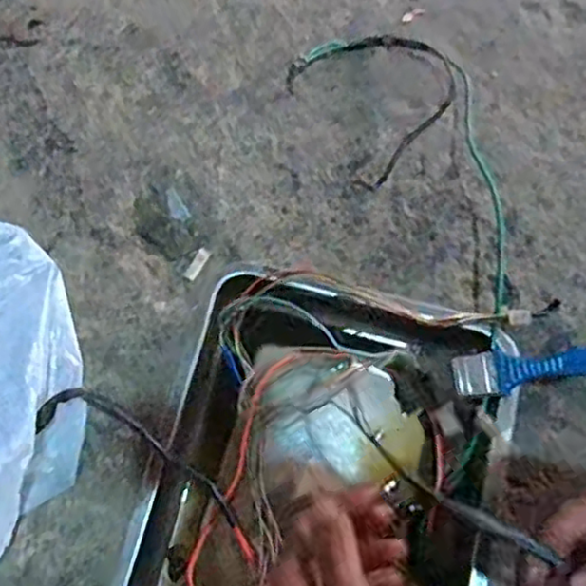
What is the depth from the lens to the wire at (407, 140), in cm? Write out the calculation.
Edge pixels: (314, 48), (506, 307)
True span parallel to the image plane ≈ 30.4 cm
Span in the image = sqrt((506 - 314)^2 + (307 - 48)^2) = 322 px
Focal length ≈ 660 px
Distance = focal length * true span / span in the image = 660 * 30.4 / 322 = 62.3 cm
